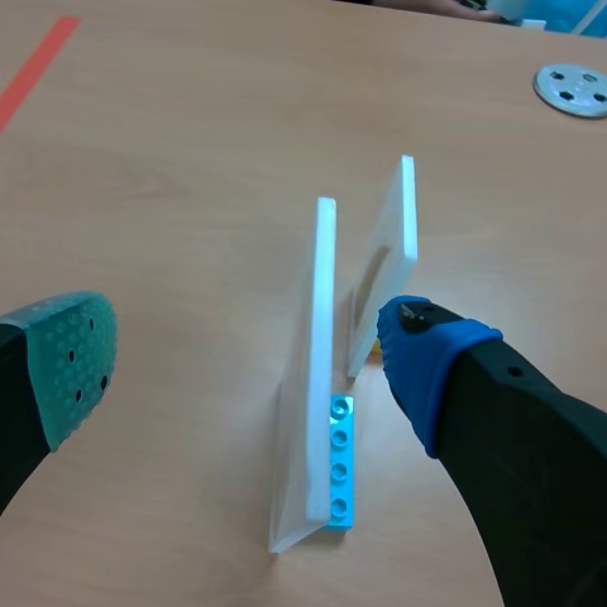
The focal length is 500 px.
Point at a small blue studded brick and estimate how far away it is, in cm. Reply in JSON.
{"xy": [342, 463], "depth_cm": 25.6}
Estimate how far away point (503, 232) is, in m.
0.374
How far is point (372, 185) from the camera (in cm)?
39.0
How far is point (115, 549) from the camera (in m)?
0.242
